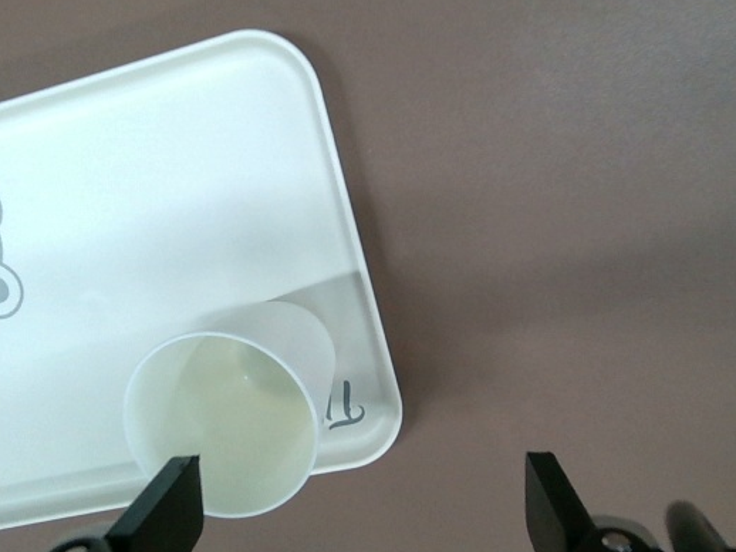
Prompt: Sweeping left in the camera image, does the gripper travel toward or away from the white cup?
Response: Toward

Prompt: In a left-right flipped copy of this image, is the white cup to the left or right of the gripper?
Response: Right

